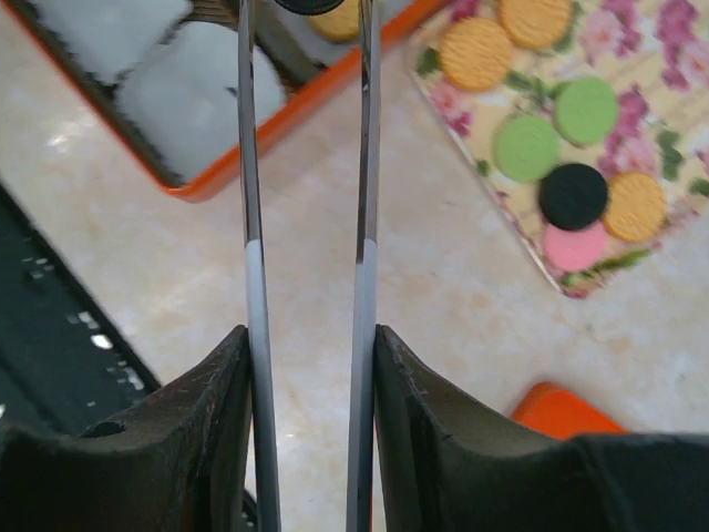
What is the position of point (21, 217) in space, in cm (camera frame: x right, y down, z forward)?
(-21.4, -3.1, 29.4)

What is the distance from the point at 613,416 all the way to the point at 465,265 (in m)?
0.16

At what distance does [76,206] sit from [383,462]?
27.6cm

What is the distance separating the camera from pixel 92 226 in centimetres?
30.0

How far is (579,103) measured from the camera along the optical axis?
33.3 cm

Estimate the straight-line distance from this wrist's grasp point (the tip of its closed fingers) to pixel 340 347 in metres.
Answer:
0.18

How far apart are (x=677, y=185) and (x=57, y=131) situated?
1.397 ft

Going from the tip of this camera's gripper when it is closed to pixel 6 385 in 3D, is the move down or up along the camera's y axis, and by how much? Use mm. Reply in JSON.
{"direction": "down", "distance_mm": 55}

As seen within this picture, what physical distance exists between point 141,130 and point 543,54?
270 mm

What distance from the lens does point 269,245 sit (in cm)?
31.8

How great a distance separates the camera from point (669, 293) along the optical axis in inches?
14.29

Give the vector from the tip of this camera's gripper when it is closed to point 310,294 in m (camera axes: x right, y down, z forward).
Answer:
(-0.018, -0.002, 0.176)

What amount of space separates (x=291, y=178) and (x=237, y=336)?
20.5cm

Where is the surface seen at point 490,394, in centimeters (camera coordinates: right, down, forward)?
(9.7, 9.2, 34.7)

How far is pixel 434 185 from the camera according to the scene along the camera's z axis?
33.1cm

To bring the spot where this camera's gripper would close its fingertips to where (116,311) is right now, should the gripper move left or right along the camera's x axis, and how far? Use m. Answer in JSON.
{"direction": "left", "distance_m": 0.145}

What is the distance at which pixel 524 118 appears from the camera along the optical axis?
12.87 inches

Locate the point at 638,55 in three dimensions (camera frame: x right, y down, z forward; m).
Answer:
(0.197, -0.146, 0.341)

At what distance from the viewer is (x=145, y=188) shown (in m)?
0.30

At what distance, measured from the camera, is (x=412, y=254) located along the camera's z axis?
332mm

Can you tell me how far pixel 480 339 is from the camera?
1.127 feet

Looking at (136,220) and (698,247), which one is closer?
(136,220)

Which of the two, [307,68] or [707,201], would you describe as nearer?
[307,68]

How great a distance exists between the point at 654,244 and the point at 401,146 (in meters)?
0.19
